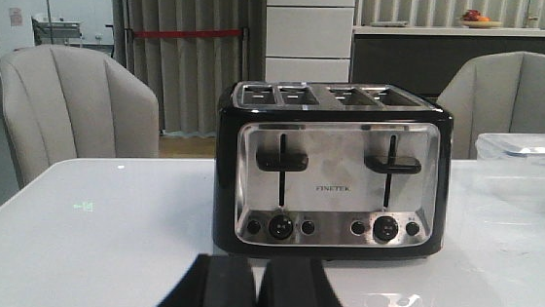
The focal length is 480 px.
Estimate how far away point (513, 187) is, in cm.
76.7
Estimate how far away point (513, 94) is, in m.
1.665
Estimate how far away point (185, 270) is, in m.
0.524
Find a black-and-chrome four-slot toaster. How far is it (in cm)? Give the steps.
Location: (336, 171)
Endpoints: (215, 168), (449, 174)
Apparent size = sqrt((449 - 215)**2 + (174 - 168)**2) = 234 px
Physical size ~ 25.3 cm
Distance = focal length * physical size / apparent size = 480 * 25.3 / 234 = 51.9 cm
